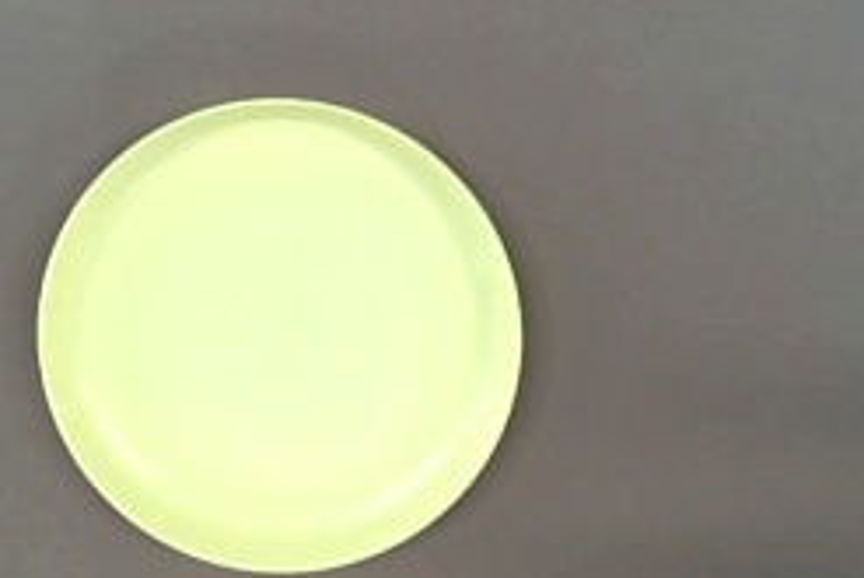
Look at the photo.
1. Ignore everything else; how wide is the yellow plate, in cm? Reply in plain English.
That'd be about 18.3 centimetres.
